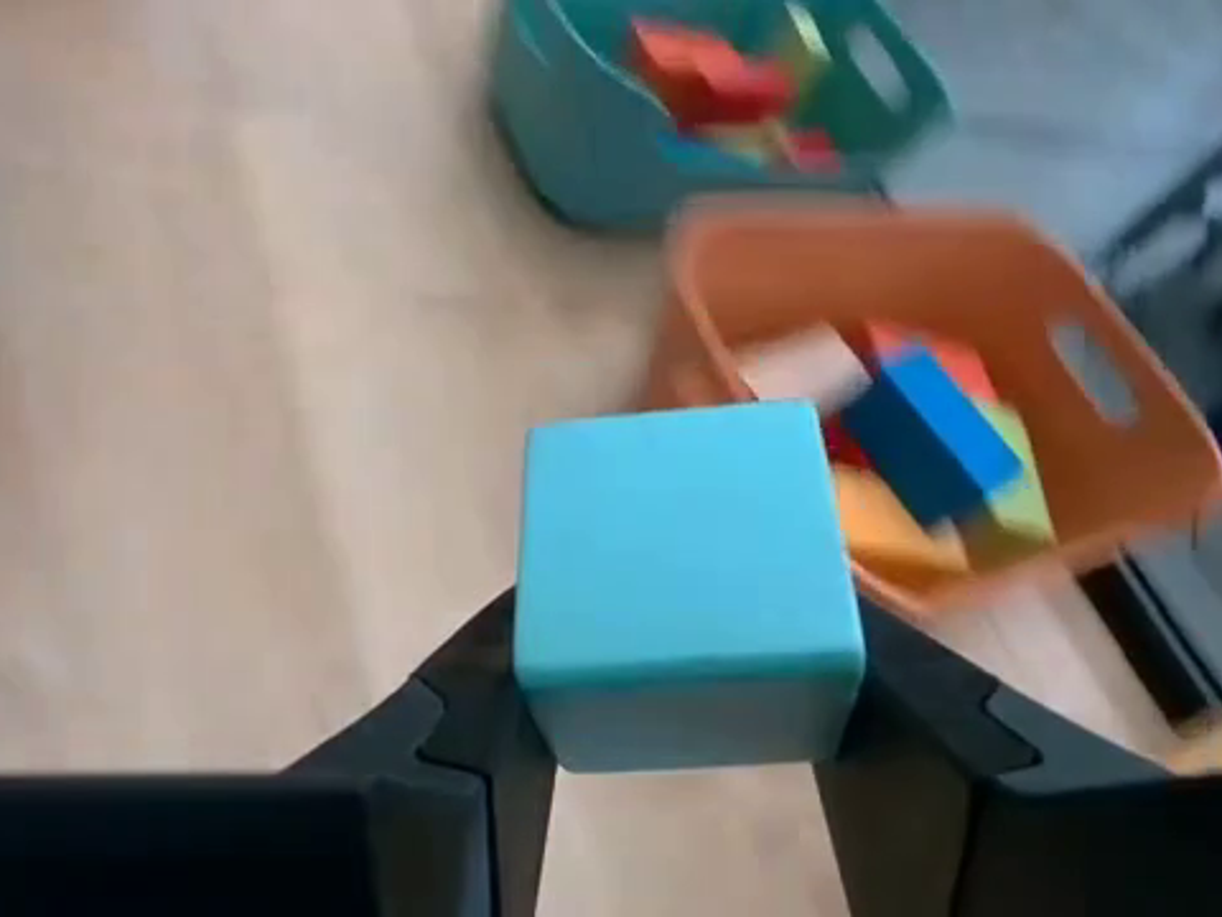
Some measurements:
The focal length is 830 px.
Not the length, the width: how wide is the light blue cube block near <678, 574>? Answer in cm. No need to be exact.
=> 3cm.
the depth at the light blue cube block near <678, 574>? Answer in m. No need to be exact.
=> 0.08m.
